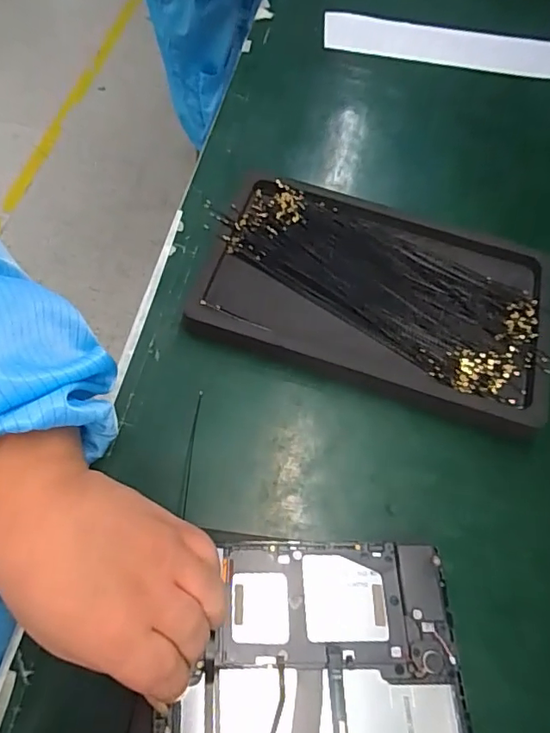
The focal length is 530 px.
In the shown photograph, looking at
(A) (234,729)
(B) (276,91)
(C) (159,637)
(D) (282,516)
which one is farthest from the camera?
(B) (276,91)

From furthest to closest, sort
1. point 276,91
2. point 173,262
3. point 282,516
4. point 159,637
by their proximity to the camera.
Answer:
1. point 276,91
2. point 173,262
3. point 282,516
4. point 159,637

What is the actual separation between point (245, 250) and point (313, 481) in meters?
0.181

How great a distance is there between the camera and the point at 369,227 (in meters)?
0.434

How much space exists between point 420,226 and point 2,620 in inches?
15.85

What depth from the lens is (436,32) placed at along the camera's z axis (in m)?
0.596

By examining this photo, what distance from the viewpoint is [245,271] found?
0.395m

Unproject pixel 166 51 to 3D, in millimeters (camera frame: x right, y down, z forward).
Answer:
(-195, -565, 935)

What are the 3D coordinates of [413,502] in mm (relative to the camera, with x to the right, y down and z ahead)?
(86, 85, 340)

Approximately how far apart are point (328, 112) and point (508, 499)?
1.258ft

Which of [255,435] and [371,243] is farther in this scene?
[371,243]

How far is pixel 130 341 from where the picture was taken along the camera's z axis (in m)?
0.373

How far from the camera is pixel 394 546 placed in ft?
0.969

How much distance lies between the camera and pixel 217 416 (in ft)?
1.148

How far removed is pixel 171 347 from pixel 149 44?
6.429ft

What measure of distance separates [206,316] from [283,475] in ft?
0.394

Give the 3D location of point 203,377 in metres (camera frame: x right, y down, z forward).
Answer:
(-0.050, 0.008, 0.361)

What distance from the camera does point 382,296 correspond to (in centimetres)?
39.9

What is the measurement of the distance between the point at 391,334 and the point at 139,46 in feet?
6.372

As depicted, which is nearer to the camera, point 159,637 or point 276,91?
point 159,637

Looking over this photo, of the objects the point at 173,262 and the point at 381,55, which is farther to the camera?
the point at 381,55

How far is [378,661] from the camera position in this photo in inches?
10.57

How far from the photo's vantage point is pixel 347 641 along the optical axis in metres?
0.271
